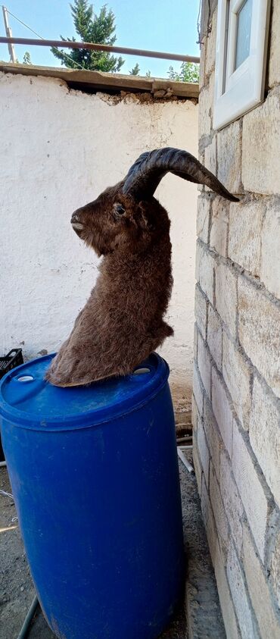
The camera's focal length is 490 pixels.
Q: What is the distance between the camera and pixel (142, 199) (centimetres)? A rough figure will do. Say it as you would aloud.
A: one hundred twenty-nine centimetres
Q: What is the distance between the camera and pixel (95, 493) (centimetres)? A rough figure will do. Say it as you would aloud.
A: one hundred twenty-nine centimetres
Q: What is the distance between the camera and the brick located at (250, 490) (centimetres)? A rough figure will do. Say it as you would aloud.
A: one hundred ten centimetres
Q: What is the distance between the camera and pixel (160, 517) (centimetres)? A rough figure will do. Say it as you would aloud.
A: one hundred forty-four centimetres
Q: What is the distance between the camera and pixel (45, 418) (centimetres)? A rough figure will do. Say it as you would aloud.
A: one hundred twenty-four centimetres
